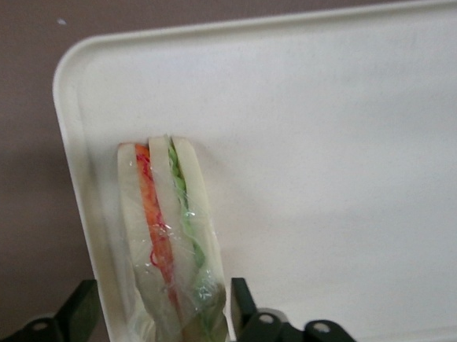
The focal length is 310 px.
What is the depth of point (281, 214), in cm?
22.7
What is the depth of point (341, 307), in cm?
25.0
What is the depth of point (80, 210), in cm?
21.5
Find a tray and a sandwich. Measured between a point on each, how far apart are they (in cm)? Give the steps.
Tray: at (331, 149), depth: about 21.8 cm
Sandwich: at (170, 244), depth: about 16.6 cm
Offset in the image plane: about 12.3 cm
Depth offset = 21.8 - 16.6 = 5.2 cm
Straight-line distance = sqrt(offset in the image plane^2 + depth offset^2) = sqrt(12.3^2 + 5.2^2) = 13.4 cm
